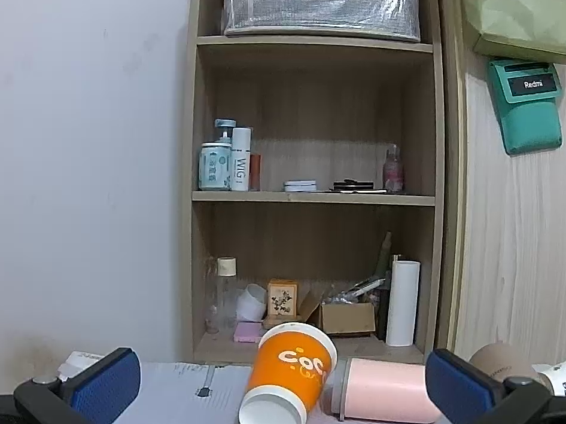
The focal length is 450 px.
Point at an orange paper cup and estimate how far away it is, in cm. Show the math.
Pixel: (297, 355)
Opposite edges: (252, 368), (318, 399)
Apparent span = sqrt((318 - 252)**2 + (399 - 368)**2) = 73 px
True span ~ 7.0 cm
Distance = focal length * true span / apparent span = 450 * 7.0 / 73 = 43.2 cm
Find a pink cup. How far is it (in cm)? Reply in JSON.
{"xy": [370, 387], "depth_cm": 42.2}
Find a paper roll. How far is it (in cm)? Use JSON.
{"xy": [403, 298], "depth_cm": 90.6}
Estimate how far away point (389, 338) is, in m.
0.923
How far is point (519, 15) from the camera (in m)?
0.620
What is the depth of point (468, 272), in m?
0.768
